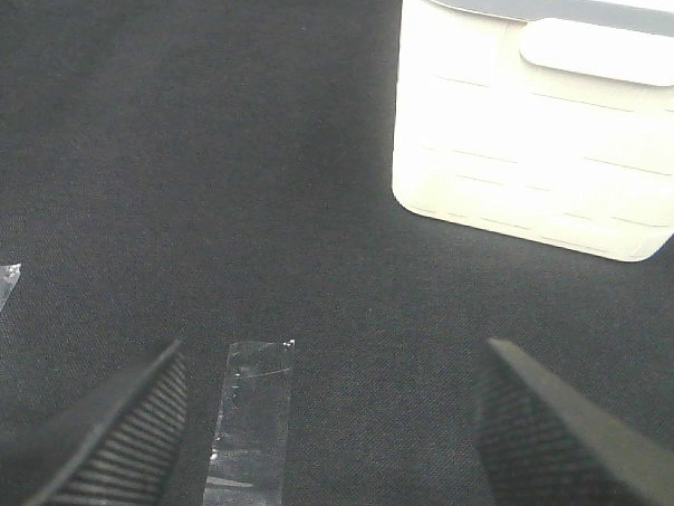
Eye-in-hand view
What is the Euclidean distance between the point at 170,268 and the point at 549,384? (Unit: cm) Just the number. 35.3
Let me know the depth of the point at 549,384. (Unit: cm) Just the number. 9.8
What's the camera depth reading for the point at 170,268? (Unit: cm) Just the number. 41.2
